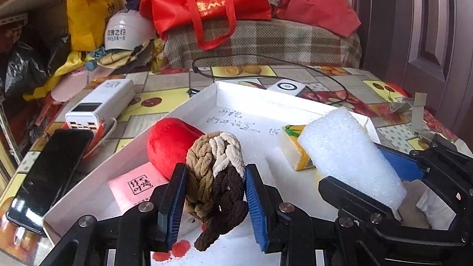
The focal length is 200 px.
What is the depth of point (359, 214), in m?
0.08
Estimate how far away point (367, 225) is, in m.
0.07
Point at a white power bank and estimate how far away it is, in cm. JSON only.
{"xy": [102, 107], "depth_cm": 26.6}
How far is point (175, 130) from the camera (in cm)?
16.2
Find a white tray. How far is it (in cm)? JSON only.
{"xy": [250, 97], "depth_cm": 29.5}
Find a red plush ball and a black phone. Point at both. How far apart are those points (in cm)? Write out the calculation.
Red plush ball: at (168, 143), depth ~ 15.5 cm
Black phone: at (49, 176), depth ~ 16.4 cm
Gap across the image ~ 15.4 cm
Depth gap = 16.4 - 15.5 = 0.9 cm
Total distance = sqrt(gap across the image**2 + depth gap**2) = sqrt(15.4**2 + 0.9**2) = 15.4 cm
